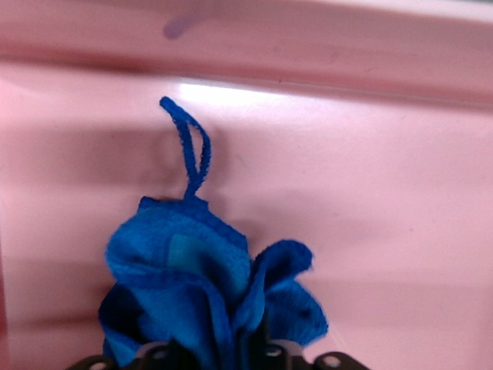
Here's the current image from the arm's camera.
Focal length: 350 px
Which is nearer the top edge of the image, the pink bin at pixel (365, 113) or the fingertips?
The pink bin at pixel (365, 113) is closer to the top edge than the fingertips.

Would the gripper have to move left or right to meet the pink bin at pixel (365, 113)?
I'd say right.

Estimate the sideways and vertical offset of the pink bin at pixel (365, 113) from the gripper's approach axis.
Shift 69 millimetres to the right and 101 millimetres up.

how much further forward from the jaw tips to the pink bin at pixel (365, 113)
Still 17 millimetres.

